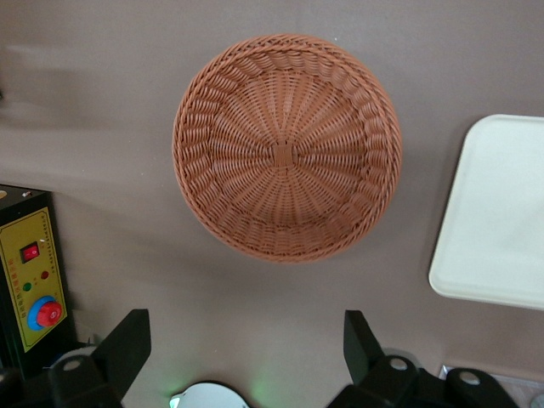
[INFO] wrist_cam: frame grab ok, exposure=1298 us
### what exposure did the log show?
1298 us

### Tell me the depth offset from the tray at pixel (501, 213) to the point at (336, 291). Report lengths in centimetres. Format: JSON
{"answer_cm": 8.8}

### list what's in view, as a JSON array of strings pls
["round wicker basket", "white tray", "black box with yellow panel and red button", "black gripper fingers", "grey surface"]

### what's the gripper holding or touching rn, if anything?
Nothing, the black fingers are open and empty.

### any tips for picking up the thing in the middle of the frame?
Pinch it gently by the woven rim so the weave doesn't get crushed.

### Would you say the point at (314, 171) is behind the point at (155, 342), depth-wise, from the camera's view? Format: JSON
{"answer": false}

